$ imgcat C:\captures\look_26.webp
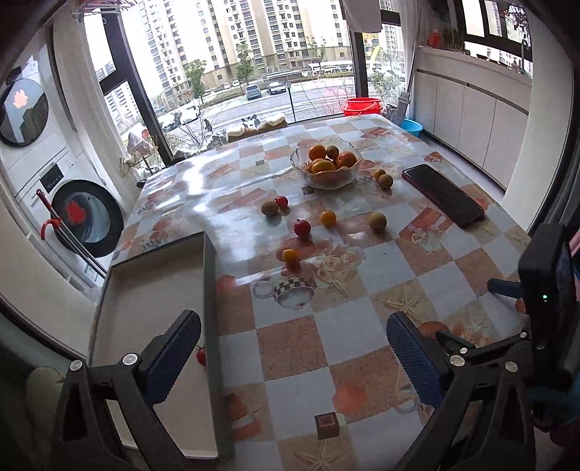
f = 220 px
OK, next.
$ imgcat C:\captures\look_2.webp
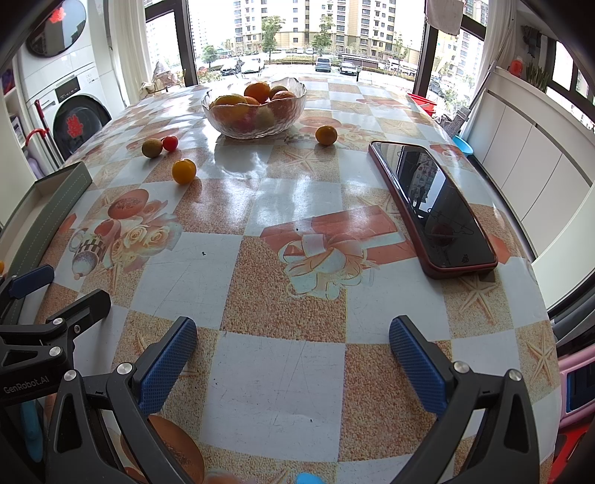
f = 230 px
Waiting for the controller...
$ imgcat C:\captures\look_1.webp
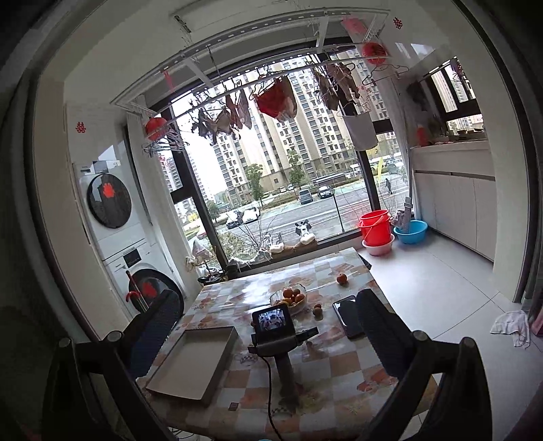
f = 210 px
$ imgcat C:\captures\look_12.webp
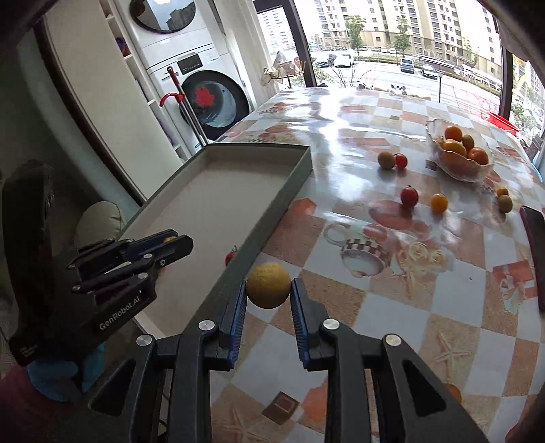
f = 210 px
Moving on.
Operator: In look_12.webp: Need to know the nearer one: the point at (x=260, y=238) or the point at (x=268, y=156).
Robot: I'd say the point at (x=260, y=238).
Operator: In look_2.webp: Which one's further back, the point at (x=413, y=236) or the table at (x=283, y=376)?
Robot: That would be the point at (x=413, y=236).
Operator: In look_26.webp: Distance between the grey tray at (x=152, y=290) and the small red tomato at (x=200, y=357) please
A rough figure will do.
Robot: Around 16 centimetres, point to point.
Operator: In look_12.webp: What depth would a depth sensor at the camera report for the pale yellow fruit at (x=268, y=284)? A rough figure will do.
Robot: 10 centimetres, roughly.
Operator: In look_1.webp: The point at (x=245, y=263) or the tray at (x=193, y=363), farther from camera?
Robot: Farther: the point at (x=245, y=263)
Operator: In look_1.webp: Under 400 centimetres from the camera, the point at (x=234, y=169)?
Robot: yep
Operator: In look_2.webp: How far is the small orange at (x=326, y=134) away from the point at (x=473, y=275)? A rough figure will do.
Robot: Straight line: 19 centimetres.
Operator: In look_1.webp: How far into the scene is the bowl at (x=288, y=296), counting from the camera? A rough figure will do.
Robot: I'd say 67 centimetres.
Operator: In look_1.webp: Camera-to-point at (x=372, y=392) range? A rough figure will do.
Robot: I'd say 27 centimetres.
